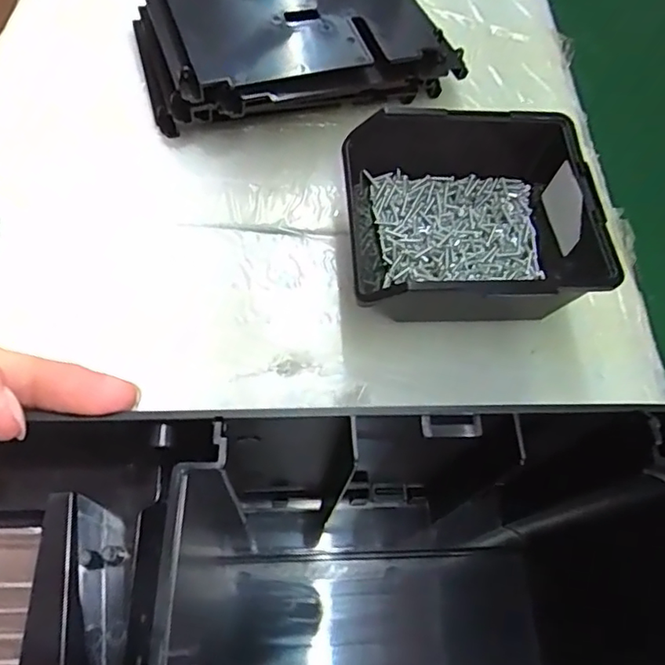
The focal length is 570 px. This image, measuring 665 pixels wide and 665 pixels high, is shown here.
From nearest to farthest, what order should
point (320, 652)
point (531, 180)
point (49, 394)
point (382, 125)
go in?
point (49, 394)
point (320, 652)
point (382, 125)
point (531, 180)

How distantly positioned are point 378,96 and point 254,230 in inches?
5.12

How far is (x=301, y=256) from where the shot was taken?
0.350 metres

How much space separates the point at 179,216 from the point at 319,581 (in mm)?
228

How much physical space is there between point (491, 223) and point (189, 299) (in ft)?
0.623

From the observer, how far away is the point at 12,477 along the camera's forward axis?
0.618ft

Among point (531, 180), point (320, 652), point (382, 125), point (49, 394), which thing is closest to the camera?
point (49, 394)

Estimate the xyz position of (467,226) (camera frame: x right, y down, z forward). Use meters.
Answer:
(0.084, -0.066, 0.353)

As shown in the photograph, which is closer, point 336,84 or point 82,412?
point 82,412

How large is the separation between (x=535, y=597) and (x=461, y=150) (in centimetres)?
24.6

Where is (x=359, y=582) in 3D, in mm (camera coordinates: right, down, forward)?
(12, 115, 263)

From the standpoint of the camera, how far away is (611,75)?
1.836 feet

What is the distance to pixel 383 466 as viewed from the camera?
26.6 centimetres

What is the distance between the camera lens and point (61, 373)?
6.37 inches

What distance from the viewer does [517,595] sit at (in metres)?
0.268

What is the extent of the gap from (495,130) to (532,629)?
0.869 ft

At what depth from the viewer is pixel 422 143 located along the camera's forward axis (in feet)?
1.106

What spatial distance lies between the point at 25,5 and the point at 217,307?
31.0cm

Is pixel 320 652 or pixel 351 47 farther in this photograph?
pixel 351 47

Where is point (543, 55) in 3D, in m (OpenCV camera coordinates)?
(0.172, -0.226, 0.465)

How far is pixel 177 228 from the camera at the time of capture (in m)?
0.355

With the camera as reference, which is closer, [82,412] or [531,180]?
[82,412]

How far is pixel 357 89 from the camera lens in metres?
0.372
